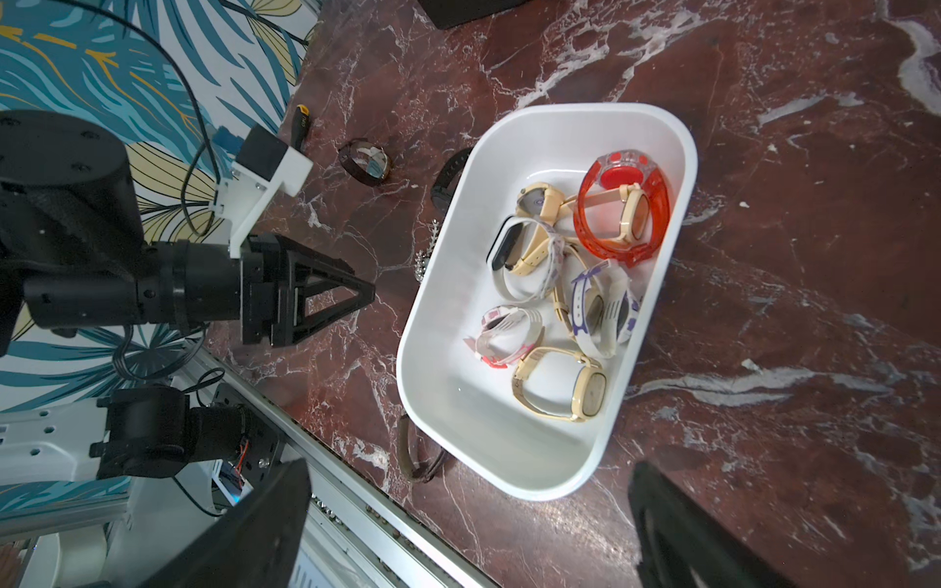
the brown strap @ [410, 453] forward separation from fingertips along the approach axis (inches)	6.3
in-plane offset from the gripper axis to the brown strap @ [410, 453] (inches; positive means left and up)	2.1, -7.5
